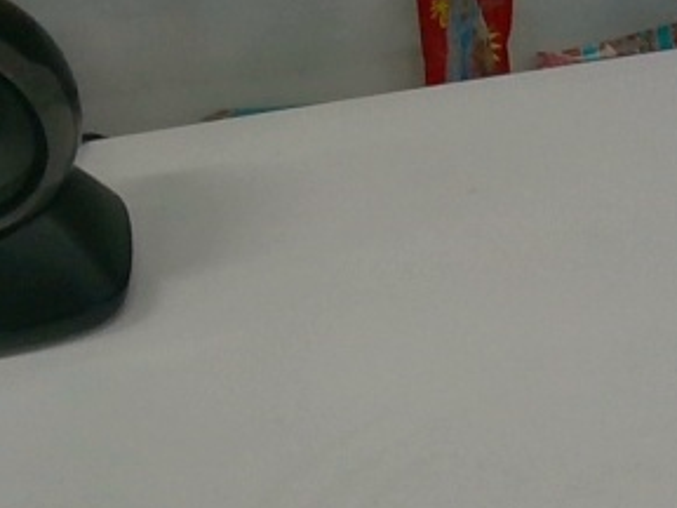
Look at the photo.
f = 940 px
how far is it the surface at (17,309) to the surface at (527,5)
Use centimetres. About 76.0 centimeters apart.
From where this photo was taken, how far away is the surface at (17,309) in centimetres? That's 37.4 centimeters.
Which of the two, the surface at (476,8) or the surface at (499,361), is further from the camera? Farther: the surface at (476,8)
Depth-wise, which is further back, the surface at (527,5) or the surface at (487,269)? The surface at (527,5) is the more distant one.
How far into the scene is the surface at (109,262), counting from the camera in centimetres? 38.4 centimeters.
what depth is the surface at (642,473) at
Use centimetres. 30.3 centimeters or so.
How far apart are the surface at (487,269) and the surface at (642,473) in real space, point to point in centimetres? About 12.3 centimeters.
